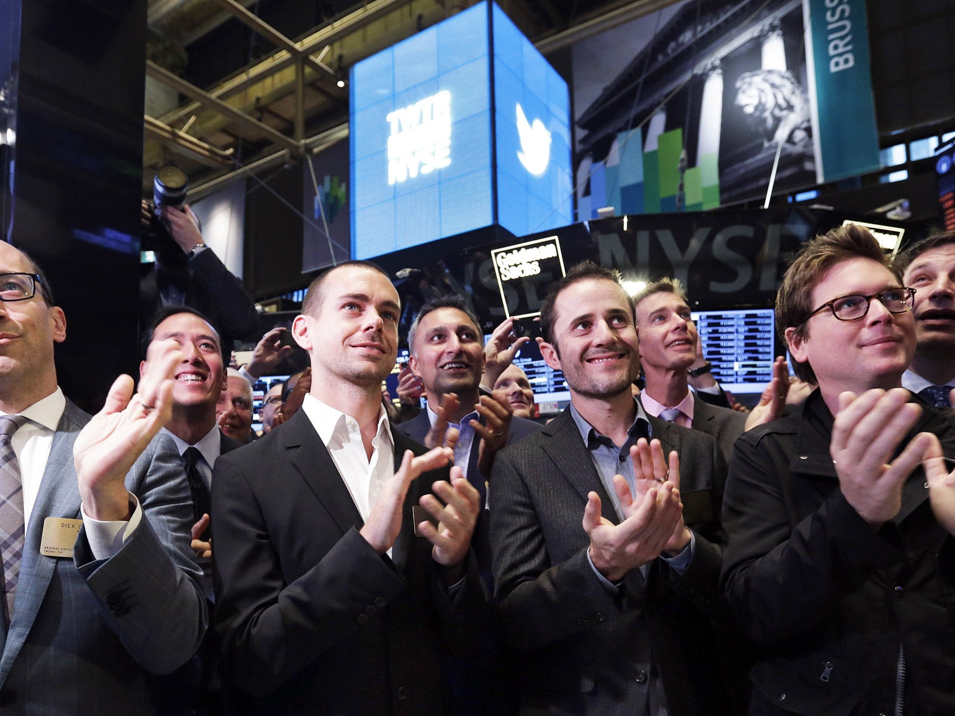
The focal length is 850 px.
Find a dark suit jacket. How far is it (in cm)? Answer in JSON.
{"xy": [335, 661], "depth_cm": 127.7}
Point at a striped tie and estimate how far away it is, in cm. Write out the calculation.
Location: (7, 508)
Edge pixels: (2, 418), (10, 620)
Size in pixels = √((10 − 2)² + (620 − 418)²) = 202 px
Real size ≈ 27.8 cm
Depth = focal length × real size / size in pixels = 850 × 27.8 / 202 = 117.0 cm
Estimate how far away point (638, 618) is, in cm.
135.0
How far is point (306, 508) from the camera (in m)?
1.32
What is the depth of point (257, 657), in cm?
120.3
